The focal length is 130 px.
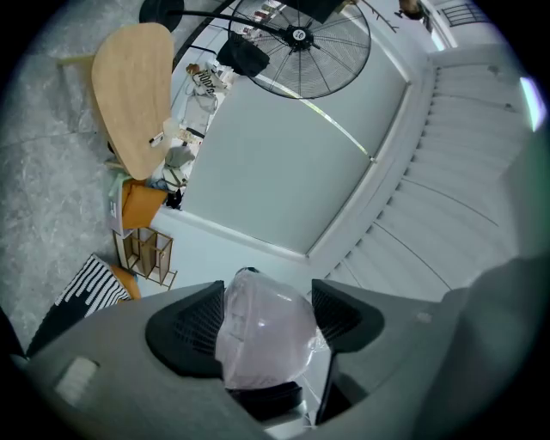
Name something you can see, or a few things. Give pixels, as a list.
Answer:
- wrapped container [263, 331]

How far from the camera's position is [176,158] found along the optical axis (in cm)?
105.3

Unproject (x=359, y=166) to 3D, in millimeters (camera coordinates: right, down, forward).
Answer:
(1228, -724, 1541)

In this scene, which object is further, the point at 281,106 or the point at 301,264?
the point at 301,264

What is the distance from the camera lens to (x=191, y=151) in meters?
1.179

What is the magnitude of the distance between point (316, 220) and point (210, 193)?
1.486m

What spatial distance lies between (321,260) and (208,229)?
5.743ft

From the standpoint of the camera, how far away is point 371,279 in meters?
1.316

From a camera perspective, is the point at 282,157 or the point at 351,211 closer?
the point at 282,157

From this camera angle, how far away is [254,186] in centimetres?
152.0

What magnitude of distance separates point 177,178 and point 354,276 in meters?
2.544

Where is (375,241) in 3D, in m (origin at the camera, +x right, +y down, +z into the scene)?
(1.383, 0.323, 1.453)

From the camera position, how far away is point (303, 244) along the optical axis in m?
1.993

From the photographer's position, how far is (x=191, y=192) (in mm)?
1429

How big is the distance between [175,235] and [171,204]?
433 mm

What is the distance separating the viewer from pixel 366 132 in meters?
1.338

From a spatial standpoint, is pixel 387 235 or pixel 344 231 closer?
pixel 387 235

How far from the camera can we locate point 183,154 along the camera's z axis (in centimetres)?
108.0
